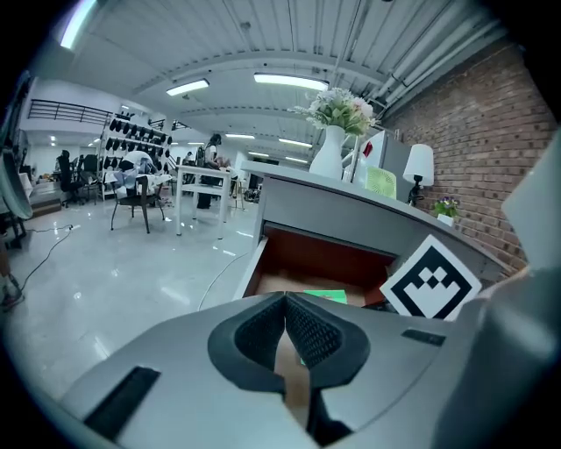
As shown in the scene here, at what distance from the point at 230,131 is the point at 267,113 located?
1.739 meters

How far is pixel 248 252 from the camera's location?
1.437m

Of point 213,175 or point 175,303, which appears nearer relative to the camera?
point 175,303

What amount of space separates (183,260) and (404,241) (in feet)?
4.540

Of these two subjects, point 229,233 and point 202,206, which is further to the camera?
point 202,206

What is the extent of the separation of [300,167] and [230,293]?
434.5 cm

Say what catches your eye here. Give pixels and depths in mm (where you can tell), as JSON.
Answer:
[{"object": "green box", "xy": [326, 295]}, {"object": "drawer", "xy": [324, 262], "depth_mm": 285}]

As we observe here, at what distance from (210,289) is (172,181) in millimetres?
4053

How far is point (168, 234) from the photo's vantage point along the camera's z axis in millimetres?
1283

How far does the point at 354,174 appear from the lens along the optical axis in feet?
4.845

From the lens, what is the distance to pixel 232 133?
12.610 feet

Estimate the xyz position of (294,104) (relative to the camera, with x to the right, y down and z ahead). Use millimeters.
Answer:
(293, -2923, 2525)

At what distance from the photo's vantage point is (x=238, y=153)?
13.520 feet

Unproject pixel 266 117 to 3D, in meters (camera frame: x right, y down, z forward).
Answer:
(-0.472, -3.052, 3.114)

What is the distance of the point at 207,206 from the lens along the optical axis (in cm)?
268.5

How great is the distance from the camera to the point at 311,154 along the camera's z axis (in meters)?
3.996

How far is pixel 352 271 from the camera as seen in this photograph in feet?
0.935

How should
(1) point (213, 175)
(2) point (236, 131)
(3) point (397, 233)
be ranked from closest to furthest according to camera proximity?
(3) point (397, 233) < (1) point (213, 175) < (2) point (236, 131)
